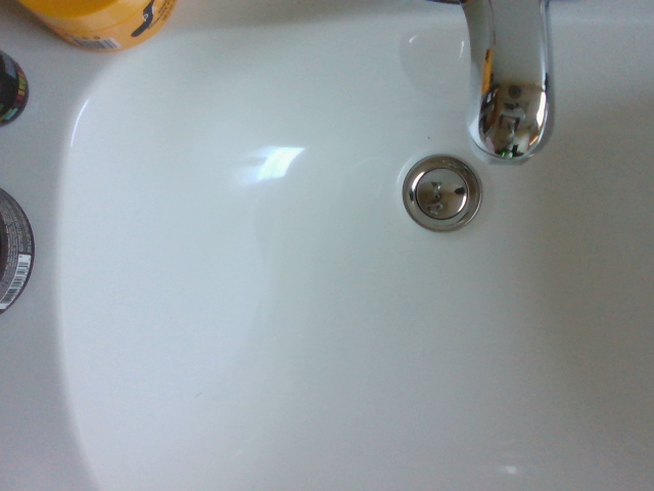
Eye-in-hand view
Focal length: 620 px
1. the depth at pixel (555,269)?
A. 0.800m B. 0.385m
B.
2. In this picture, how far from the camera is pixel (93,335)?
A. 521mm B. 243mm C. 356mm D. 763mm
C.
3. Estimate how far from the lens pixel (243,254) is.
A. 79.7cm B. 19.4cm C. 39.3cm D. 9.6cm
C.
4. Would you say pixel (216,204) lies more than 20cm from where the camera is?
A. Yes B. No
A.
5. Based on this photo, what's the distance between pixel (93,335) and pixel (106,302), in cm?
2.0cm
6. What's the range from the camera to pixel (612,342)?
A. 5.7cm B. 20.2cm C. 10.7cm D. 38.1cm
D.
